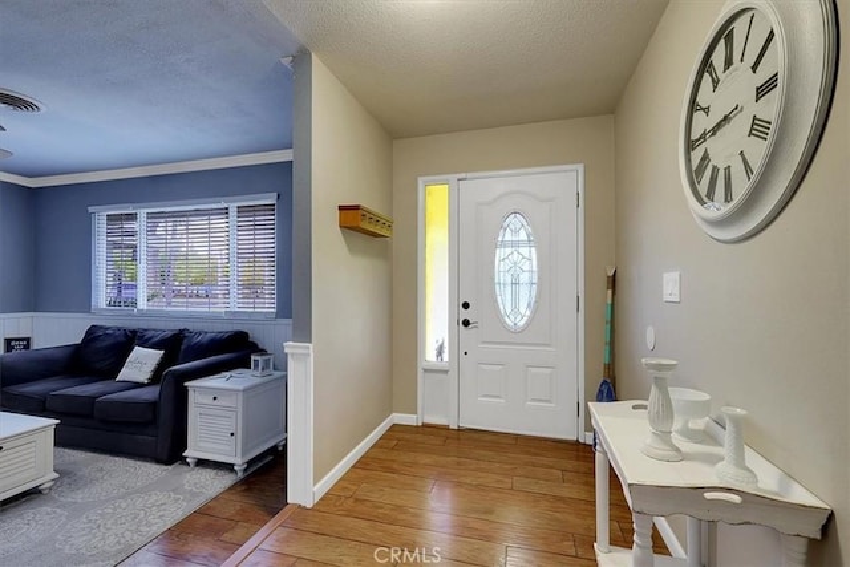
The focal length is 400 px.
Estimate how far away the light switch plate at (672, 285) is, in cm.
175.7
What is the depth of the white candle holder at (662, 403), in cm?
114.9
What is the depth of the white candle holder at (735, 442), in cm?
97.9
